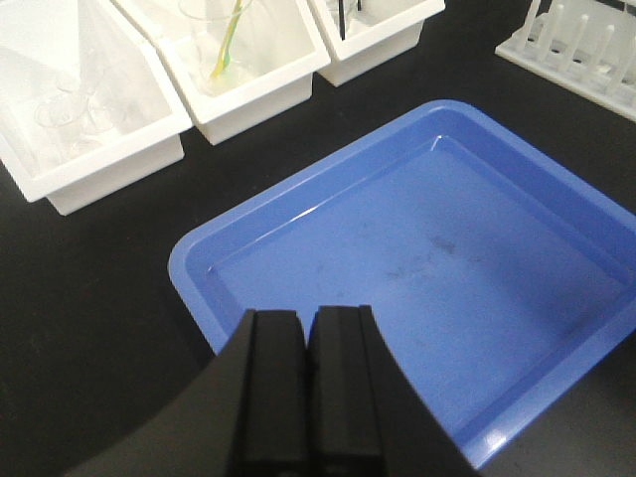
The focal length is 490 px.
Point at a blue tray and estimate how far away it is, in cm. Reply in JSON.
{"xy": [491, 262], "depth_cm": 40.9}
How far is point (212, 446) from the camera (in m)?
0.067
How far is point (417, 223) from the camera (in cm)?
44.0
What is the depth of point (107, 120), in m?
0.537
